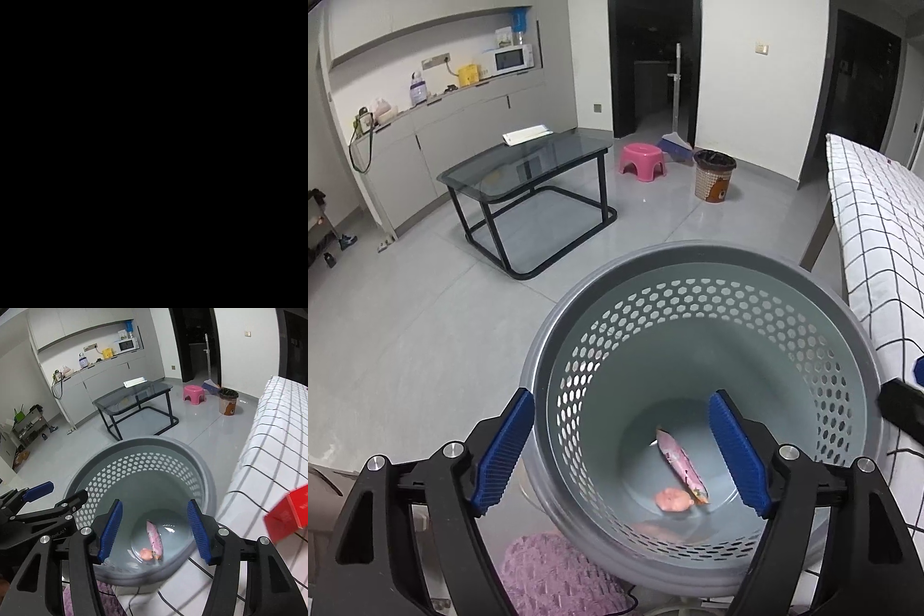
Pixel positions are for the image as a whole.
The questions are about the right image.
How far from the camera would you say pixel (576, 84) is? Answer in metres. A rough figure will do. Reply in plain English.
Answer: That's 2.2 meters.
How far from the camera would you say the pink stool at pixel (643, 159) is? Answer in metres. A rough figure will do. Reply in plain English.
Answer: That's 1.7 meters.
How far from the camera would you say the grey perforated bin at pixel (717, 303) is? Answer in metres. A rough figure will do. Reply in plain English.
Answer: That's 0.3 meters.
